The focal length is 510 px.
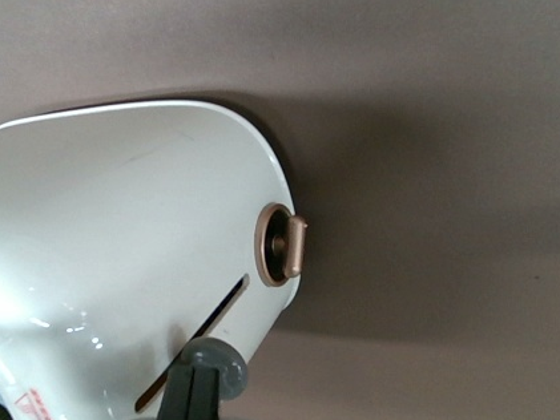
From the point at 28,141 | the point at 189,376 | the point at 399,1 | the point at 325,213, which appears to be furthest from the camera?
the point at 325,213

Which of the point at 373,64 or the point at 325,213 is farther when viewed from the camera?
the point at 325,213

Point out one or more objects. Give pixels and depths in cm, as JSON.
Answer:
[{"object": "button", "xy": [297, 247], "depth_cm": 23.7}]

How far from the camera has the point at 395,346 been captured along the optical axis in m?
0.29

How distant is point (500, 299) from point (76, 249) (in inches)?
7.92

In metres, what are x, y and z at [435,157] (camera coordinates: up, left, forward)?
(0.024, -0.070, 0.239)

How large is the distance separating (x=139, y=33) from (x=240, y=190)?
0.11m

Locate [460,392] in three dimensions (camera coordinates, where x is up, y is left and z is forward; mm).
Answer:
(-101, -99, 292)

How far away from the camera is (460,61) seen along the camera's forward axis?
21.7 cm

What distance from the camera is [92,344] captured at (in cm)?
14.9

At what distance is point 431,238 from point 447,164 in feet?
0.13

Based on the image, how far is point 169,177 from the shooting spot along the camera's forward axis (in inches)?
7.81

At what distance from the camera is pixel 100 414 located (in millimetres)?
153

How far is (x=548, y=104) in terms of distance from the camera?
0.698 feet

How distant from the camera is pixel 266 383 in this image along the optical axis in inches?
13.83

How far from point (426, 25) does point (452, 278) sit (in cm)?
12.2

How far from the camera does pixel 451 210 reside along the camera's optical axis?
0.25 m

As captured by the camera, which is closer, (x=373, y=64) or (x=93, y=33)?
(x=373, y=64)
